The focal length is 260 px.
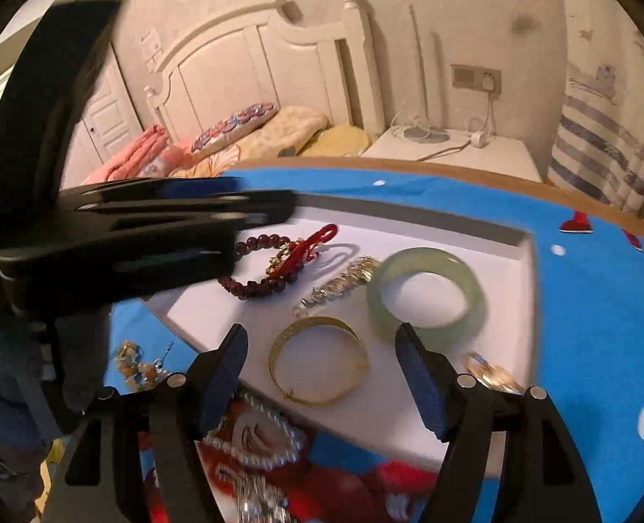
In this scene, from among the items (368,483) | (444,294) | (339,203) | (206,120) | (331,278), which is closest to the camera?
(368,483)

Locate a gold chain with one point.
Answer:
[341,282]

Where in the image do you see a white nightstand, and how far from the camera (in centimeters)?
(447, 152), 63.2 centimeters

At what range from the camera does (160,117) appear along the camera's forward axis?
4.535 feet

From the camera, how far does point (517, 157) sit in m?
0.57

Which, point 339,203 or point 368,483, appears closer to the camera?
point 368,483

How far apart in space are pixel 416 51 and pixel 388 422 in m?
0.92

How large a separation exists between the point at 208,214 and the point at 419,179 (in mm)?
251

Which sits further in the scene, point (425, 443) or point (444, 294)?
point (444, 294)

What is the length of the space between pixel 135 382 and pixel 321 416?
0.16 metres

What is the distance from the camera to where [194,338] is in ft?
0.63

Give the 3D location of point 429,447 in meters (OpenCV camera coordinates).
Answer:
(0.057, 0.099, 0.106)

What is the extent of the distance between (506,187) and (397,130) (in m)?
0.69

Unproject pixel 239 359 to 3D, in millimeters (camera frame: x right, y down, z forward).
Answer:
(-34, 40, 100)

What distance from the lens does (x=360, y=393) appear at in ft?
0.45

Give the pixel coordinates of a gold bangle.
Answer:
(319, 361)

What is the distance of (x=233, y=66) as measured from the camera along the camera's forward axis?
0.92m

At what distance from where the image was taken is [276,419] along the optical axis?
134mm

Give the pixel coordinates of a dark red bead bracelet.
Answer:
[263,285]

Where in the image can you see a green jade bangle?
(426, 299)

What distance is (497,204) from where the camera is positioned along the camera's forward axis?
221 mm

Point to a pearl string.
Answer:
(255, 446)

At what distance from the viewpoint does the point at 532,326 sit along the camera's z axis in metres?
0.11
